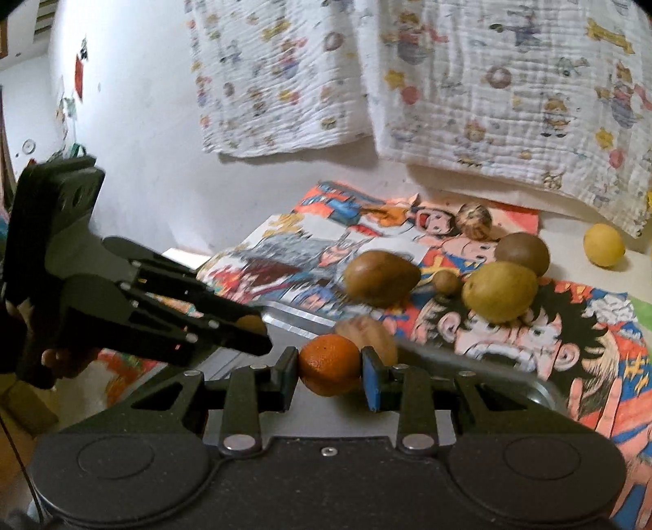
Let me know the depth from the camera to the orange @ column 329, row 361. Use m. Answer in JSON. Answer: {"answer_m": 0.122}
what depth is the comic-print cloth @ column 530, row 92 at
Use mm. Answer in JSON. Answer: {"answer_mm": 276}
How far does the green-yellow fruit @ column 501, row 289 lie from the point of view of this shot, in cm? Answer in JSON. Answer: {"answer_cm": 22.0}
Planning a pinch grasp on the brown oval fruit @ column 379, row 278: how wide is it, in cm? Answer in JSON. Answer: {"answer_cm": 6.5}
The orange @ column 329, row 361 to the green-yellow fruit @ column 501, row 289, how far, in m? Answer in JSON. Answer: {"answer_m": 0.172}
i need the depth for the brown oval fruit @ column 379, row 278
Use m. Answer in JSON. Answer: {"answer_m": 0.271}
